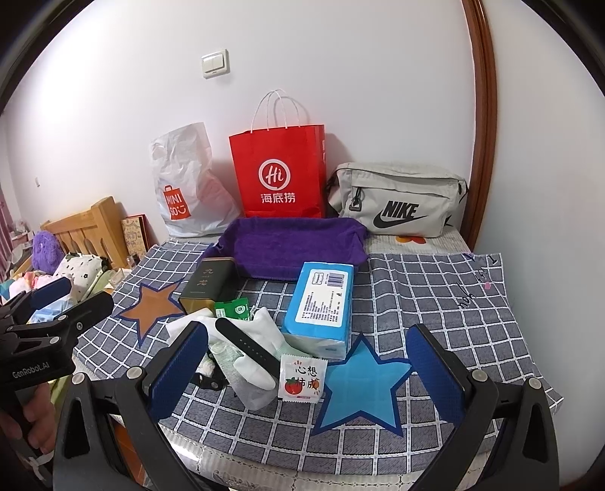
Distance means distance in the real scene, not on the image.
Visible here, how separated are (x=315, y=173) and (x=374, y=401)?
0.502m

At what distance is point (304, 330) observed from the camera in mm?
301

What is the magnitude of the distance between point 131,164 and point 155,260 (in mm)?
518

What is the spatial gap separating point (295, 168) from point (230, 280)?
31.8 cm

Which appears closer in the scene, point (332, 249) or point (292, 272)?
point (292, 272)

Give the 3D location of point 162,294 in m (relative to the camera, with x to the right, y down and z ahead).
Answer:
(-0.325, 0.085, 0.443)

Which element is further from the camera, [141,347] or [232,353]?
[141,347]

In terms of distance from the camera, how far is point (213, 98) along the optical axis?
557 millimetres

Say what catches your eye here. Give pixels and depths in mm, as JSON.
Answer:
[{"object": "tissue pack", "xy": [321, 302], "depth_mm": 338}, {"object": "small tomato-print sachet", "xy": [301, 382], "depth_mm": 261}, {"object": "glove", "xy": [261, 340], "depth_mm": 276}]

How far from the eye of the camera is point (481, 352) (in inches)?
10.85

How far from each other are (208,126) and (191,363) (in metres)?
0.750

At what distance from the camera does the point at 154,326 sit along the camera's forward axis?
37.2cm

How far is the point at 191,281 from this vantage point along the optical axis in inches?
15.36

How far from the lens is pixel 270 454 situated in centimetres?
20.2

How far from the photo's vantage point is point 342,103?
542mm

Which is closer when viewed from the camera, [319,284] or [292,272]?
[319,284]

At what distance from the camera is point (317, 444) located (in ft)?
0.698

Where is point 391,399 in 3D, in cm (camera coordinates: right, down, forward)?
(11.0, 18.5, 24.7)
